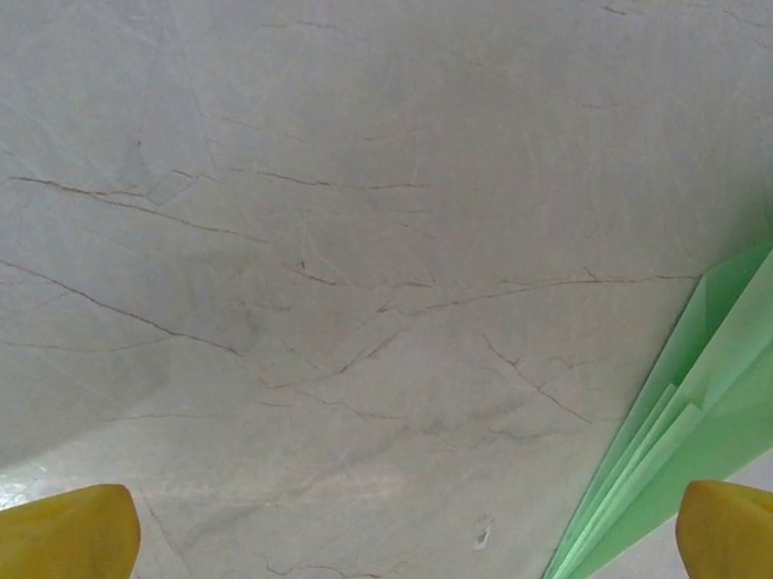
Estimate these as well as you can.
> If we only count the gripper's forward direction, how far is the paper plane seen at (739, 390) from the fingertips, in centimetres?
9.5
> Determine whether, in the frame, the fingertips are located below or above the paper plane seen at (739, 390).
below
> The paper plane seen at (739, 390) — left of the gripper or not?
no
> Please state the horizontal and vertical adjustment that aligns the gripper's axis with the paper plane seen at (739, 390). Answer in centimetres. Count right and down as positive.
(12.4, 4.1)
